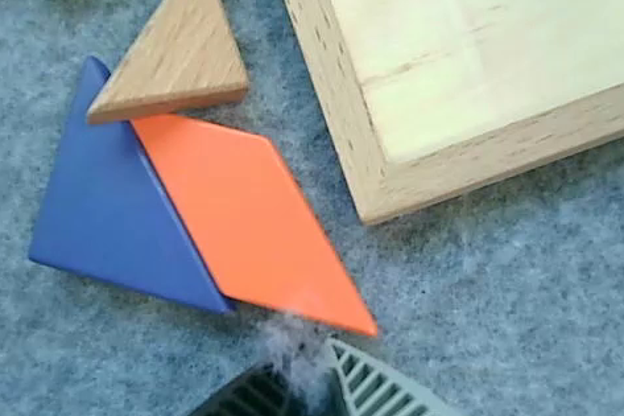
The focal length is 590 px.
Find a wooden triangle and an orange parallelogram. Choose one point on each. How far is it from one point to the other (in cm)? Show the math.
Wooden triangle: at (181, 64), depth ~ 12.6 cm
Orange parallelogram: at (260, 241), depth ~ 12.6 cm
Offset across the image ~ 4.1 cm
Depth offset = 12.6 - 12.6 = 0.0 cm
Total distance = sqrt(offset across the image**2 + depth offset**2) = sqrt(4.1**2 + 0.0**2) = 4.1 cm
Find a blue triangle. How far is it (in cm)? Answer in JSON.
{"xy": [108, 225], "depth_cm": 12.9}
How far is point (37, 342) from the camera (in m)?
0.140
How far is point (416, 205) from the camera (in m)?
0.126
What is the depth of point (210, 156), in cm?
12.8
